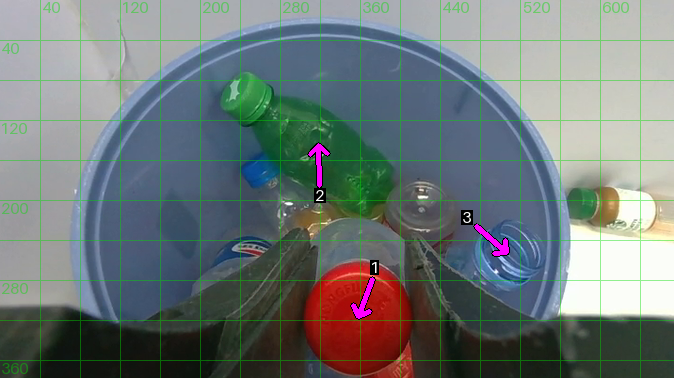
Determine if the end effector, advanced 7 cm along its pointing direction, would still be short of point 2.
Yes
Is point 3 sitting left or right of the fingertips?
right
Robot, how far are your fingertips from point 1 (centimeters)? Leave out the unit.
4.9
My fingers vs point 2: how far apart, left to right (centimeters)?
3.0 to the left
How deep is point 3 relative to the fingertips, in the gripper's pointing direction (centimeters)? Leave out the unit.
2.4
